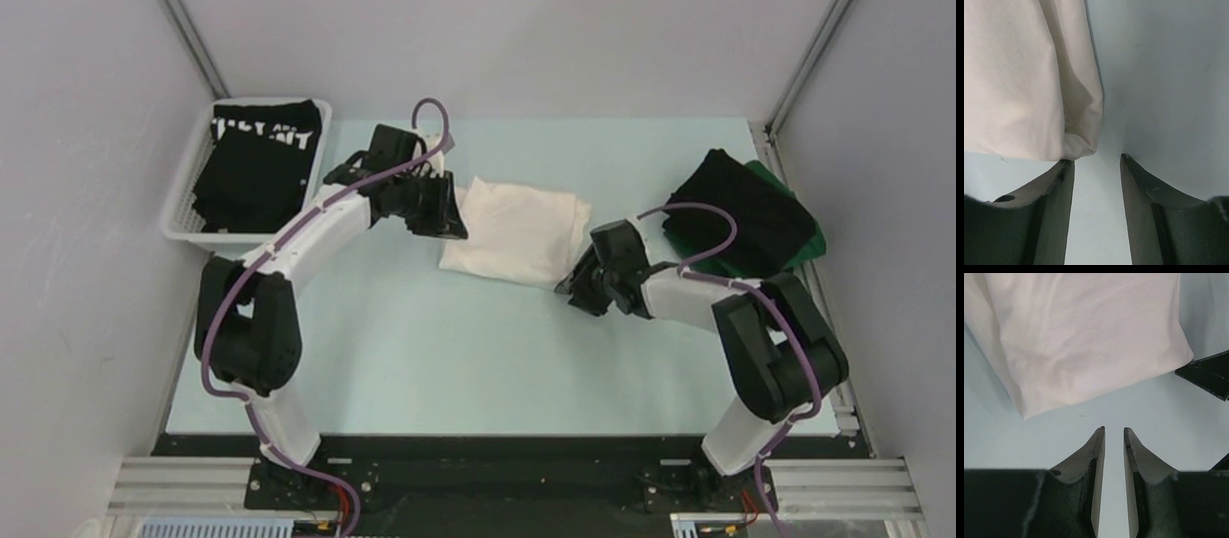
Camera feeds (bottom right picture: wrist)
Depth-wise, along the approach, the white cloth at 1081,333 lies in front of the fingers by 11 cm.
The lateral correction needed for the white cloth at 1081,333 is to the left.
